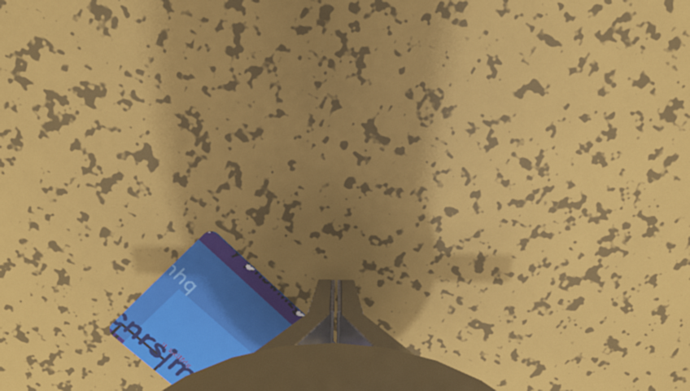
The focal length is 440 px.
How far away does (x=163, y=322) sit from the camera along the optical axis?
0.496 ft

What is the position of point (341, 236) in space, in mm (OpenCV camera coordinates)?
(-1, 14, 144)

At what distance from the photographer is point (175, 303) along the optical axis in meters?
0.149

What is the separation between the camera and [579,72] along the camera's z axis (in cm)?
13.2

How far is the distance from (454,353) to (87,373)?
0.432 feet

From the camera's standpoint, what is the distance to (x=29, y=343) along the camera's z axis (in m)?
0.154

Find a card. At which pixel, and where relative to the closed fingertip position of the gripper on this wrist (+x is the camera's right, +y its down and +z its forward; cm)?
(203,312), offset (-4.6, 0.7, 0.4)

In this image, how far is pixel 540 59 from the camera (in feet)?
0.429

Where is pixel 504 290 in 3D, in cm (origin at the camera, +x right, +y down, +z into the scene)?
(5.5, 3.2, 14.9)

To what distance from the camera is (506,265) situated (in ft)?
0.482

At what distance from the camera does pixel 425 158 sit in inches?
5.44

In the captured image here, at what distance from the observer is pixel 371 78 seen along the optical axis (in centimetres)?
13.2
